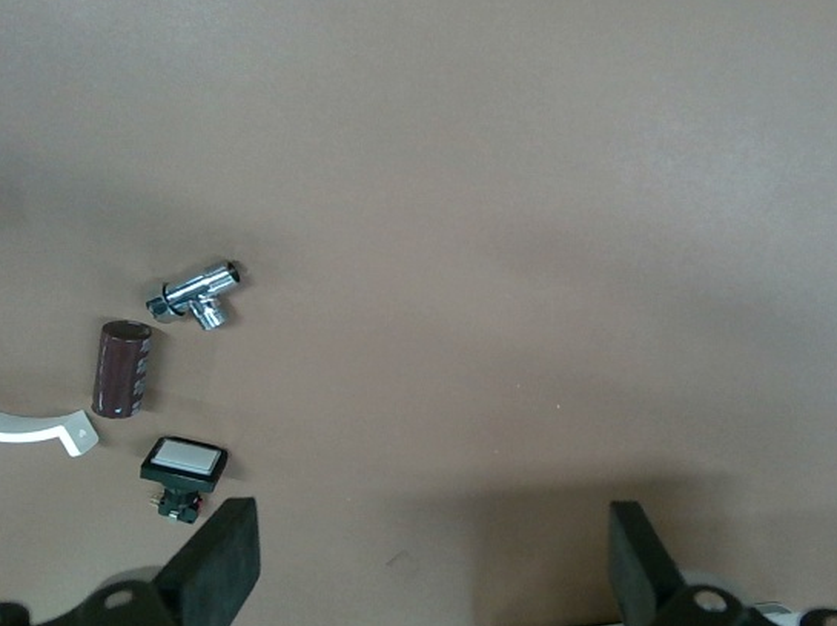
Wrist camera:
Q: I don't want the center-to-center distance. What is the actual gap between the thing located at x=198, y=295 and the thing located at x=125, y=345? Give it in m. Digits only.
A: 0.013
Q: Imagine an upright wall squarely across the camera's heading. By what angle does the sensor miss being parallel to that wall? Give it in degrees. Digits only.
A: 72
